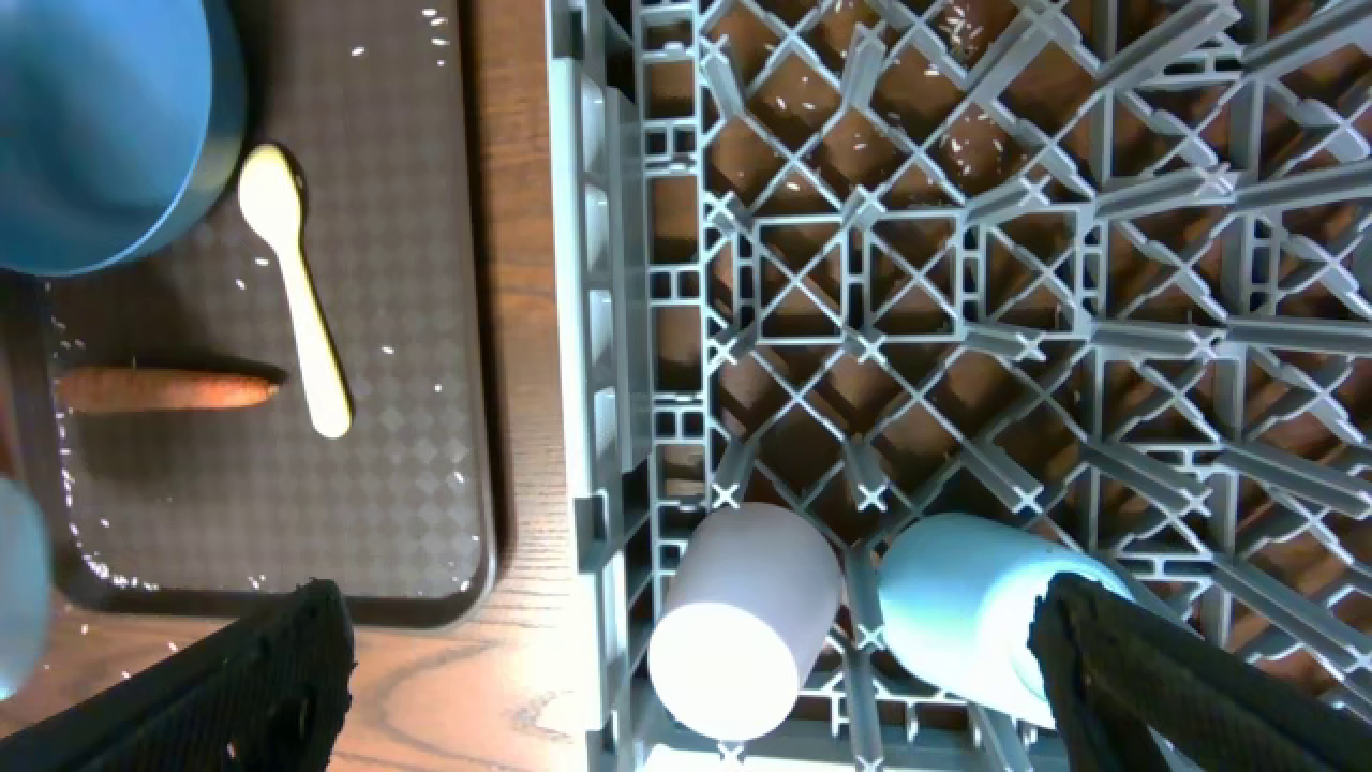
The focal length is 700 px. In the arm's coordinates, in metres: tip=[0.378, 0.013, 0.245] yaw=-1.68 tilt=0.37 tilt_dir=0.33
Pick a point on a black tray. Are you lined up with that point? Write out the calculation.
Black tray: at (221, 507)
Spot straight below the gripper: (766, 409)
Error right in the image ≈ -0.315 m
Error up in the image ≈ -0.069 m
Image right, in the arm's axes = (cos(yaw), sin(yaw)) = (cos(-1.68), sin(-1.68)) = (-0.109, -0.994)
Image up, in the arm's axes = (-sin(yaw), cos(yaw)) = (0.994, -0.109)
Move = error right × image right + error up × image up = -0.315 × (-0.109, -0.994) + (-0.069) × (0.994, -0.109) = (-0.034, 0.321) m
Goal = tip + move = (0.378, 0.013) + (-0.034, 0.321) = (0.344, 0.334) m
Length of the move = √((-0.034)² + 0.321²) = 0.323 m
Lined up (within 0.02 m)? 0.323 ≥ 0.02, so no
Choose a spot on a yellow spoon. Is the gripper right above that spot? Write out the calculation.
Yellow spoon: at (269, 196)
Spot straight below the gripper: (766, 409)
Error right in the image ≈ -0.263 m
Error up in the image ≈ 0.107 m
Image right, in the arm's axes = (cos(yaw), sin(yaw)) = (cos(-1.68), sin(-1.68)) = (-0.109, -0.994)
Image up, in the arm's axes = (-sin(yaw), cos(yaw)) = (0.994, -0.109)
Move = error right × image right + error up × image up = -0.263 × (-0.109, -0.994) + 0.107 × (0.994, -0.109) = (0.135, 0.250) m
Goal = tip + move = (0.378, 0.013) + (0.135, 0.250) = (0.513, 0.263) m
Length of the move = √(0.135² + 0.250²) = 0.284 m
Lined up (within 0.02 m)? 0.284 ≥ 0.02, so no
